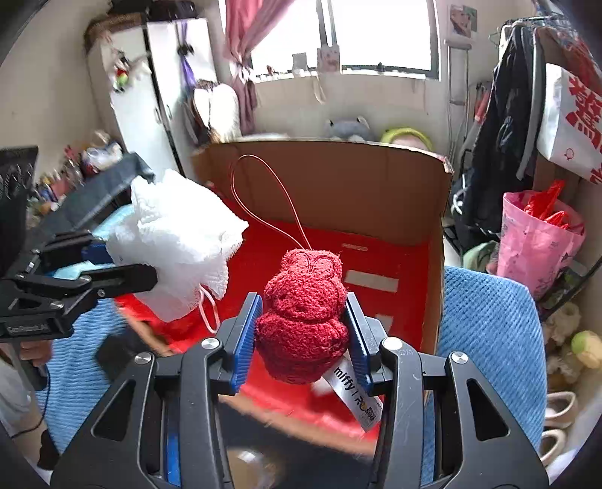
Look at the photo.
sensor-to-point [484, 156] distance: 62.6 cm.
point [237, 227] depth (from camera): 15.1 cm.
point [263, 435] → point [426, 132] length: 174.0 cm.
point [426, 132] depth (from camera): 131.3 cm.
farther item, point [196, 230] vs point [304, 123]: Point [304, 123].
